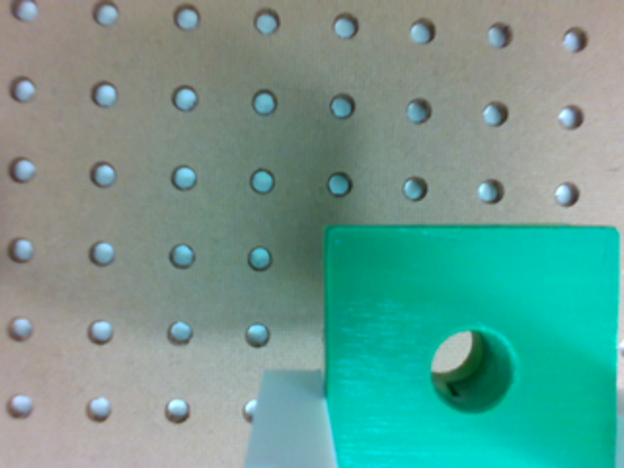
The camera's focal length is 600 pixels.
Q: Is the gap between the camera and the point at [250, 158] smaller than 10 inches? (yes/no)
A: Yes
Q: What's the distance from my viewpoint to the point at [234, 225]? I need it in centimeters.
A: The range from the camera to the point at [234, 225] is 19.2 centimeters.
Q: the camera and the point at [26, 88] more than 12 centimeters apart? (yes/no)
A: Yes
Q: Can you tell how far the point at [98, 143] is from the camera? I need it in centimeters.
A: Measured from the camera, the point at [98, 143] is 18.9 centimeters away.
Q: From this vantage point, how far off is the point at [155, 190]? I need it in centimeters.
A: The distance between the lens and the point at [155, 190] is 19.1 centimeters.
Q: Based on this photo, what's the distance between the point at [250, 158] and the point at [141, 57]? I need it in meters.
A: The actual distance between the point at [250, 158] and the point at [141, 57] is close to 0.046 meters.
